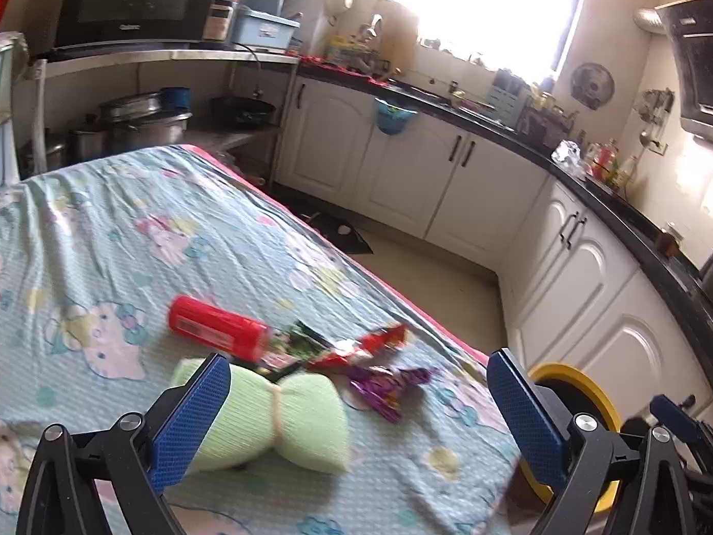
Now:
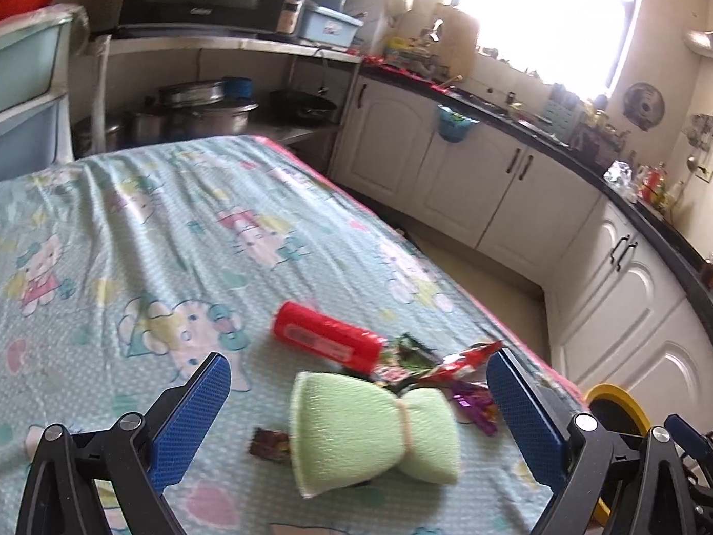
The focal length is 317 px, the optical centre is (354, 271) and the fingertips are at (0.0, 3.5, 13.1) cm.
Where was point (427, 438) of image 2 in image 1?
[301, 423]
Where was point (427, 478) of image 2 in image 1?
[309, 465]
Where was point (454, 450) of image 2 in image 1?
[339, 437]
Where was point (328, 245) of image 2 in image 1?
[233, 242]
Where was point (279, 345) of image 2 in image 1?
[175, 338]
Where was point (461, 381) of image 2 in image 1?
[356, 367]
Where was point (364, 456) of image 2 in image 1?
[229, 439]
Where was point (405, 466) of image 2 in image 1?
[282, 452]
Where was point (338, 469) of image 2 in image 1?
[204, 450]
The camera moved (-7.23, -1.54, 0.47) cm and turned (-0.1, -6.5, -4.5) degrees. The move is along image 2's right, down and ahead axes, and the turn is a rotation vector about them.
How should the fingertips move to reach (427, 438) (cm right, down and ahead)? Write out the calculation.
In image 1: (301, 423)
Lens distortion: too large to triangulate
Depth by eye ≈ 19.4 cm
Right of the camera ≈ 5.1 cm
Down from the camera ≈ 11.6 cm
Offset = (right, down, depth) - fingertips = (5.1, 11.6, 19.4) - (0.0, 3.5, 13.1) = (5.1, 8.1, 6.3) cm
Between the fingers? no
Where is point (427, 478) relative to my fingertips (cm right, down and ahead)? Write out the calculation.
In image 1: (309, 465)
Lens distortion: too large to triangulate
Depth by eye ≈ 18.6 cm
Right of the camera ≈ 5.2 cm
Down from the camera ≈ 14.7 cm
Offset = (right, down, depth) - fingertips = (5.2, 14.7, 18.6) - (0.0, 3.5, 13.1) = (5.2, 11.2, 5.5) cm
Between the fingers? no
